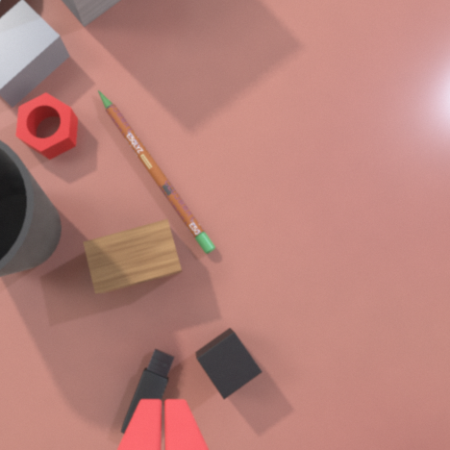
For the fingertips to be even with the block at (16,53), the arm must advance 18.1 centimeters.
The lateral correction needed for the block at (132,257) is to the left.
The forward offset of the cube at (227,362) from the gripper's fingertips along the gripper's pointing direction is 7.5 centimeters.
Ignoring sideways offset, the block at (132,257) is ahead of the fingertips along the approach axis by 10.5 centimeters.
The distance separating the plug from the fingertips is 11.1 centimeters.
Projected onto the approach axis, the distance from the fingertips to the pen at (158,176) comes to 14.9 centimeters.
